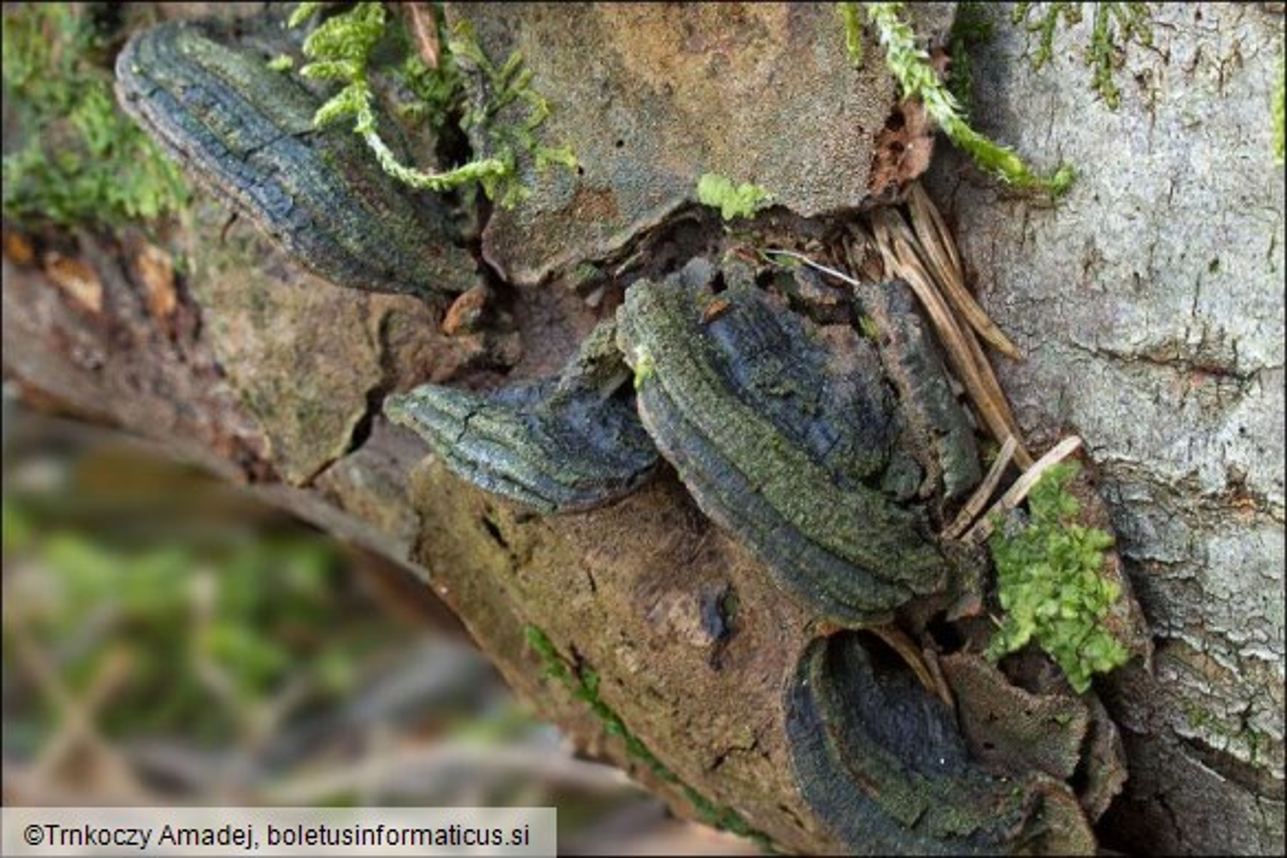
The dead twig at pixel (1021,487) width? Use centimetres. Close to 0.2 centimetres.
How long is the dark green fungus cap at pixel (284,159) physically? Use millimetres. It's about 43 millimetres long.
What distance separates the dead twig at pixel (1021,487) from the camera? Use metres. Close to 0.220 metres.
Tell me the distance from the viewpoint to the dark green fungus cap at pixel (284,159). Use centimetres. It's 22.3 centimetres away.
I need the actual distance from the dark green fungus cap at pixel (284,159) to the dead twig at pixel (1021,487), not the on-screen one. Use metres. My estimate is 0.083 metres.
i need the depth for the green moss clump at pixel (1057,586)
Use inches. It's 8.7 inches away.
